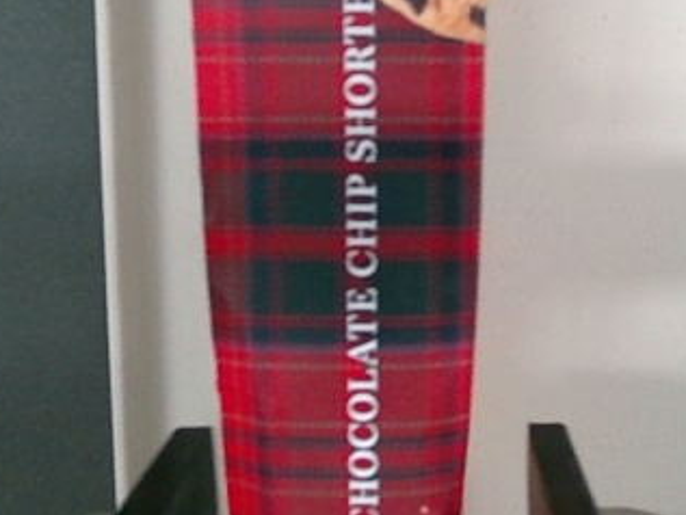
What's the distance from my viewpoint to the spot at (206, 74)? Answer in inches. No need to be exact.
5 in
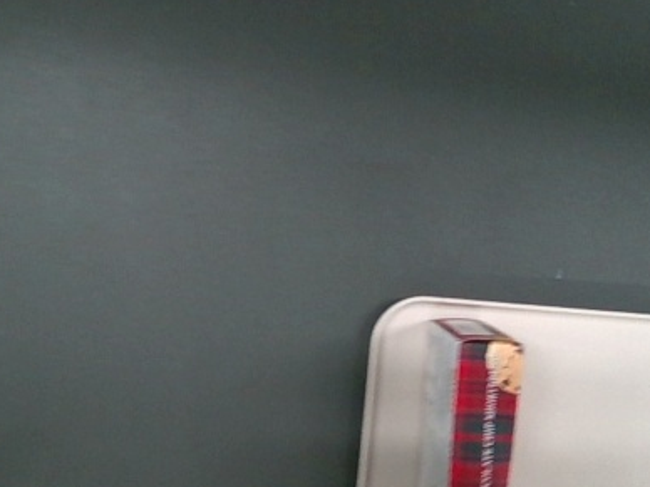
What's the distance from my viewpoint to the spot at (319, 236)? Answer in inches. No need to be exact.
18 in
